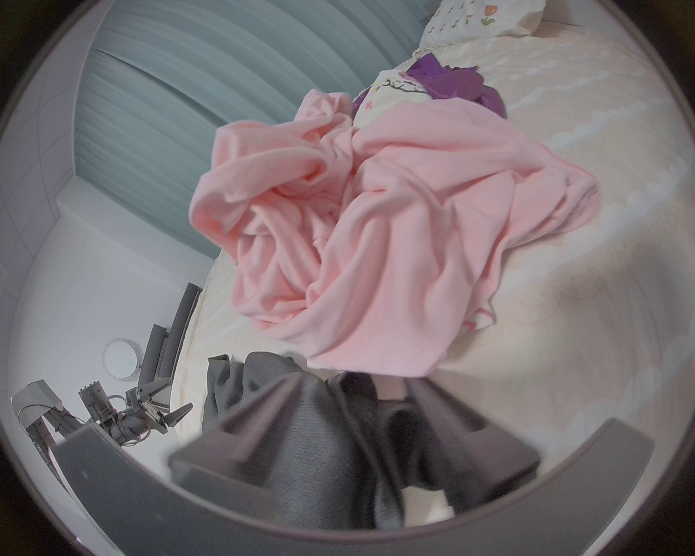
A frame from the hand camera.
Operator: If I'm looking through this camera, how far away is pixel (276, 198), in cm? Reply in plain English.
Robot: The distance between the lens and pixel (276, 198) is 8.3 cm.
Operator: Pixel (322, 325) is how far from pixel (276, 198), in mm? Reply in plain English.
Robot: The straight-line distance between pixel (276, 198) and pixel (322, 325) is 64 mm.
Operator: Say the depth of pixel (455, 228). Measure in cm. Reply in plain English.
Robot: Measured from the camera, pixel (455, 228) is 7.2 cm away.
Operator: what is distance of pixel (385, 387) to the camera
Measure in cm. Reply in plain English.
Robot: The z-distance from the camera to pixel (385, 387) is 8.9 cm.
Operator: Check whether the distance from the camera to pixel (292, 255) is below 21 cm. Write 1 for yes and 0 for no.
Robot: 1
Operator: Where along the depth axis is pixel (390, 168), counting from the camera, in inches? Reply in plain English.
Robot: From the viewpoint of this photo, pixel (390, 168) is 3.1 in away.
